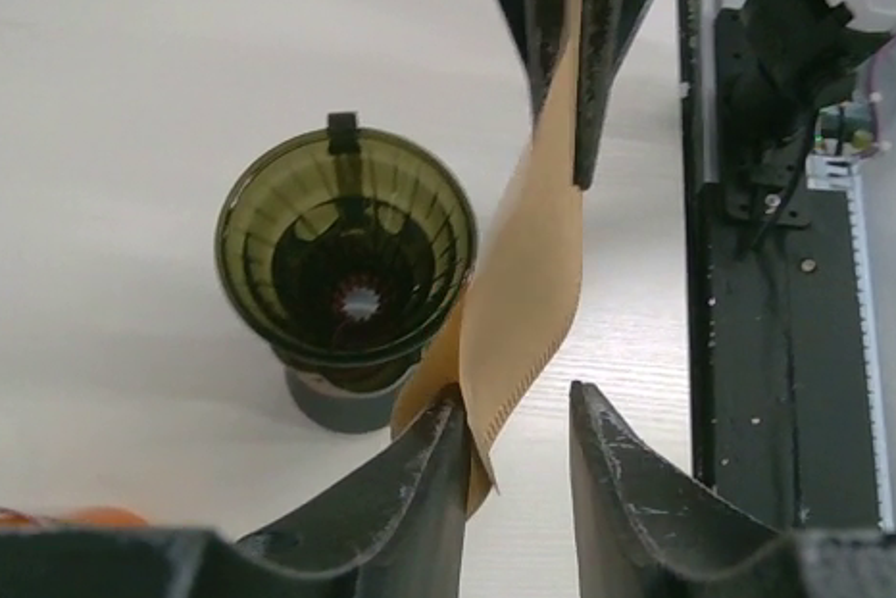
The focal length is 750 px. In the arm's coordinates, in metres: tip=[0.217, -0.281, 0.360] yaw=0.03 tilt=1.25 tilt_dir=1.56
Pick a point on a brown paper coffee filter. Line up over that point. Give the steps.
Brown paper coffee filter: pixel (545, 218)
Going straight down, the gripper lands at: (463, 533)
Gap right in the image ≈ 0.004 m
Gap up in the image ≈ 0.032 m
Image right, in the arm's axes = (cos(yaw), sin(yaw)) = (cos(0.03), sin(0.03)) = (1.000, 0.030)
Image up, in the arm's axes = (-sin(yaw), cos(yaw)) = (-0.030, 1.000)
Move = gap right × image right + gap up × image up = 0.004 × (1.000, 0.030) + 0.032 × (-0.030, 1.000) = (0.003, 0.032) m
New position = tip + move = (0.217, -0.281) + (0.003, 0.032) = (0.220, -0.249) m
Length of the move = √(0.003² + 0.032²) = 0.032 m
Lined up before the move (within 0.02 m)? 0.032 ≥ 0.02, so no
